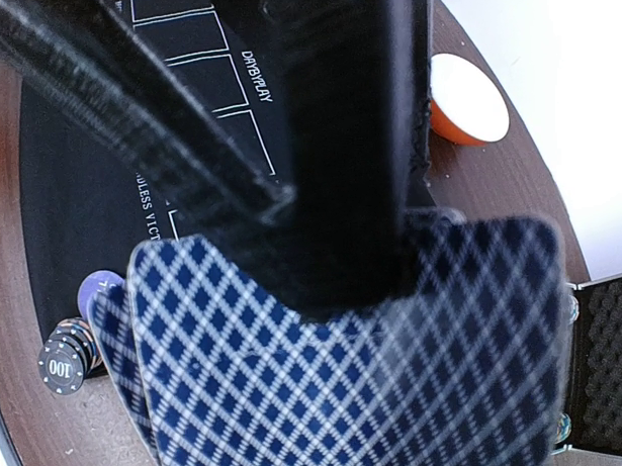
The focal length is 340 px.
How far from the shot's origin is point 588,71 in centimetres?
32.1

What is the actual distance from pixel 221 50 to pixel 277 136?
0.12m

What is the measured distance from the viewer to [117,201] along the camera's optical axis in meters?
0.25

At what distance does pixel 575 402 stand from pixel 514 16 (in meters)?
0.54

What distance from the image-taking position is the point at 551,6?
32.6 centimetres

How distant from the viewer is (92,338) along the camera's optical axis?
200mm

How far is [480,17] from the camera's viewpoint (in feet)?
1.44

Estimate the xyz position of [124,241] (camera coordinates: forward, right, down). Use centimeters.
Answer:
(24.2, -14.6, 0.7)

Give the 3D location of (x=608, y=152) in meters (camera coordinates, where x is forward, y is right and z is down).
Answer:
(0.334, 0.403, -0.108)

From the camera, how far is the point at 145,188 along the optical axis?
25.8 centimetres

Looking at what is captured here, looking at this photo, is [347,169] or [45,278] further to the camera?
[45,278]

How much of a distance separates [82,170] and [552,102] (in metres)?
0.58

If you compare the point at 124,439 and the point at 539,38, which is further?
the point at 539,38

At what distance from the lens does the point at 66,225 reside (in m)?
0.23

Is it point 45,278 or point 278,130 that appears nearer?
point 45,278

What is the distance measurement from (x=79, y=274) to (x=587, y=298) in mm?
523

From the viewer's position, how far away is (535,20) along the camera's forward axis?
0.36 metres
